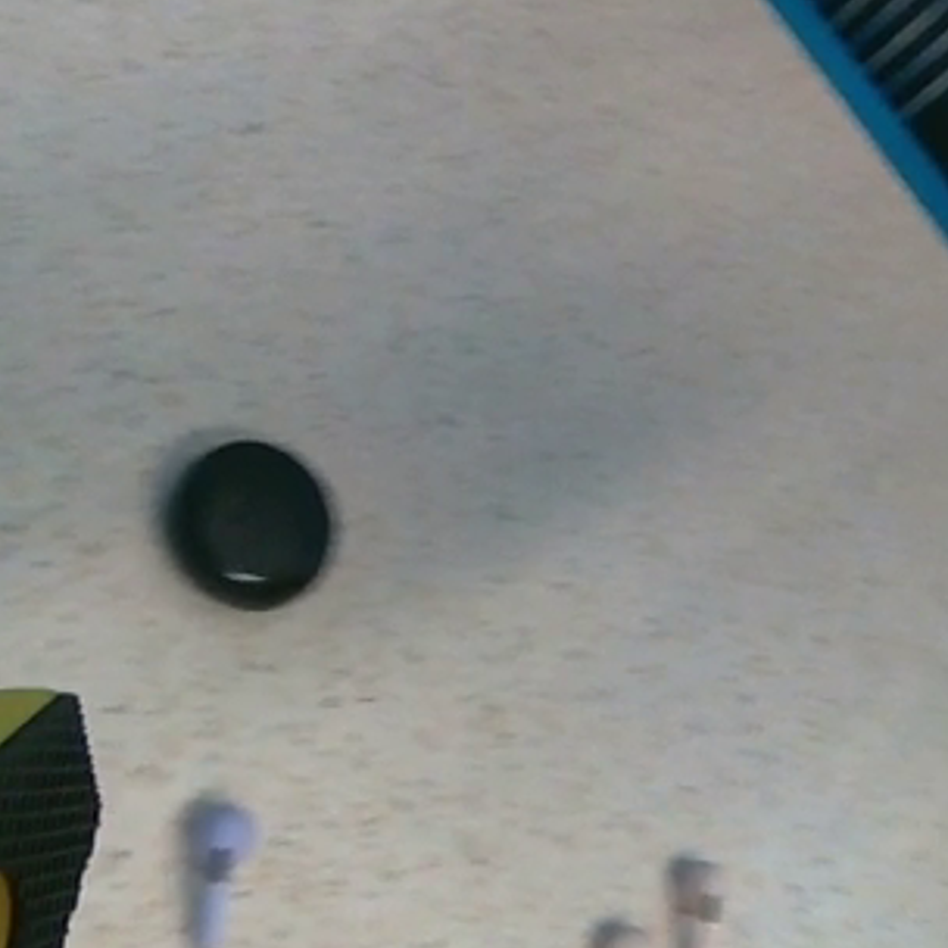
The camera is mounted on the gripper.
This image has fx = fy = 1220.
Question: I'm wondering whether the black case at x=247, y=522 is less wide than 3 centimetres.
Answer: No

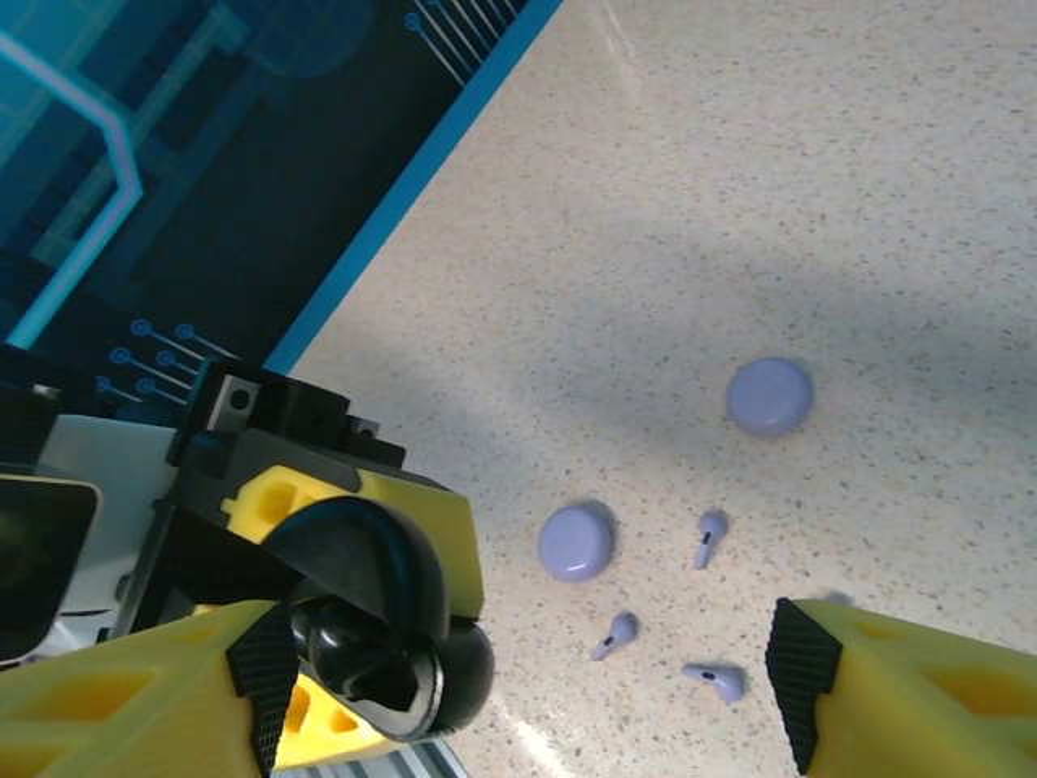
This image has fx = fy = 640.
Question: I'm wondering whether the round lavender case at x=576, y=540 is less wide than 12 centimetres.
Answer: Yes

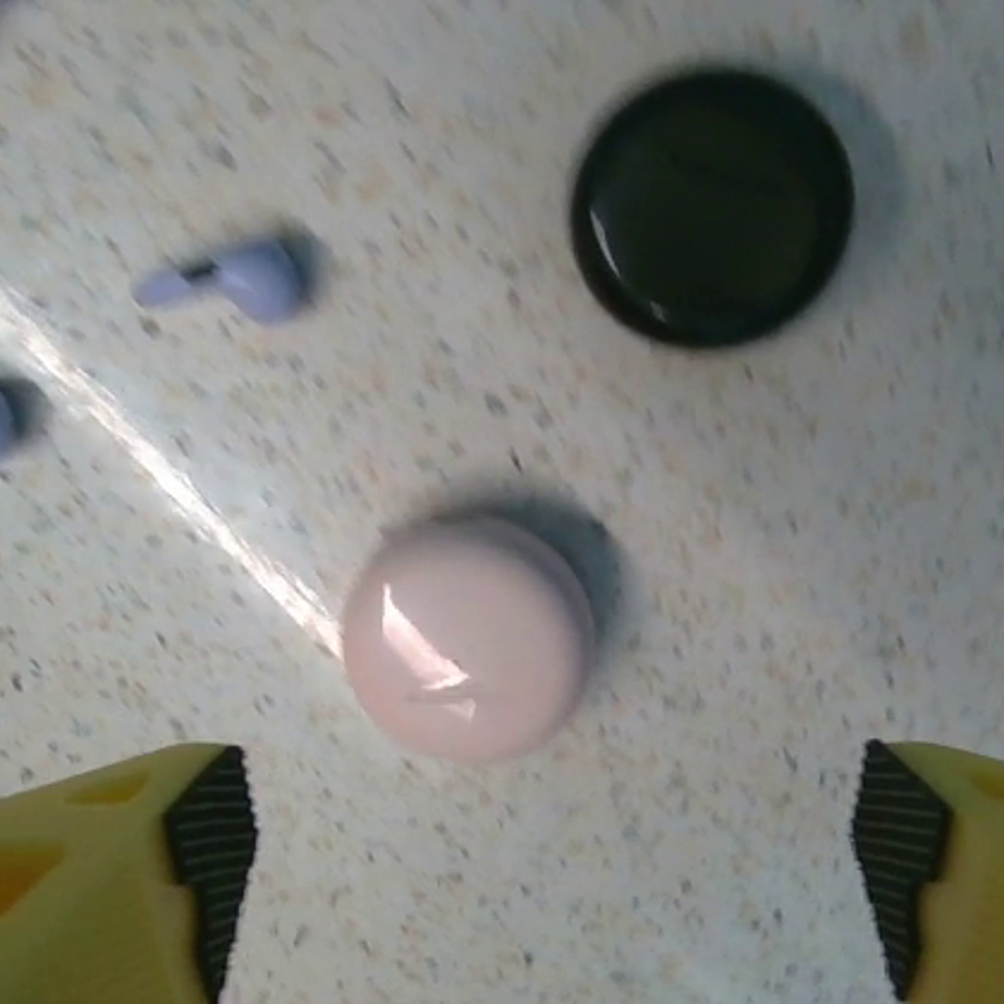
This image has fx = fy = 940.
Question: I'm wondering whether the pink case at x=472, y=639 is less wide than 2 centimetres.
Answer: No

